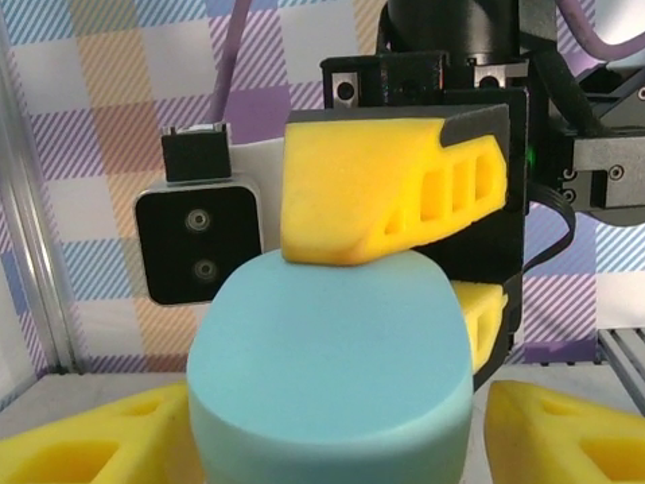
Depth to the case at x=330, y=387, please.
67 millimeters.
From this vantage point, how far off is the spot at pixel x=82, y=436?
73 millimeters.
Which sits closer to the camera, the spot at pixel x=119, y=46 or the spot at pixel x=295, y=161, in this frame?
The spot at pixel x=295, y=161.
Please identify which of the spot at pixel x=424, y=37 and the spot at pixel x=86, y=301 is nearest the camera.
The spot at pixel x=424, y=37.
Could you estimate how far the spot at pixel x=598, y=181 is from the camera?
214 millimeters.
